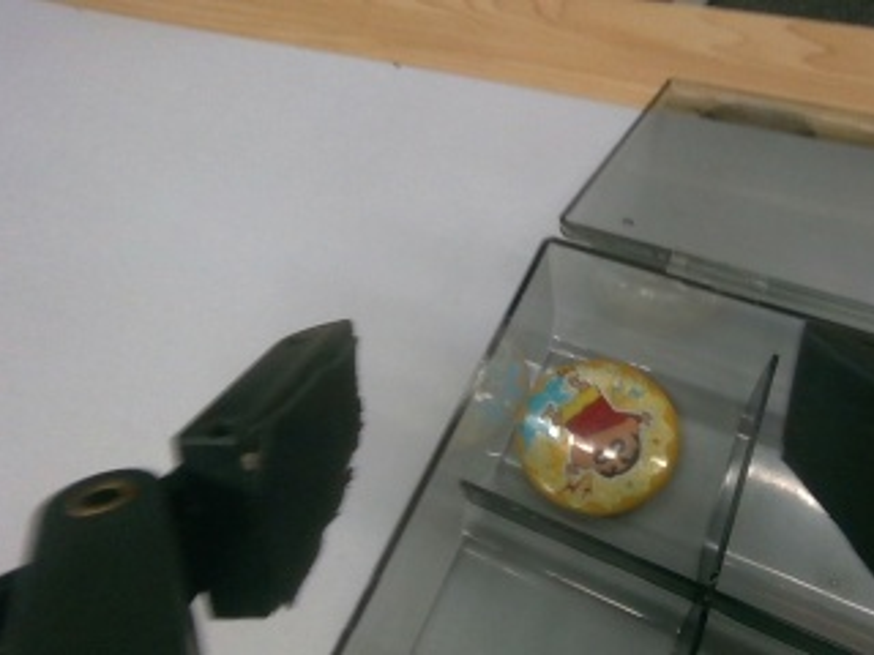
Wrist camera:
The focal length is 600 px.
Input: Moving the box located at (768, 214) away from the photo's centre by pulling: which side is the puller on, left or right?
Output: right
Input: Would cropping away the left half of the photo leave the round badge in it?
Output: yes
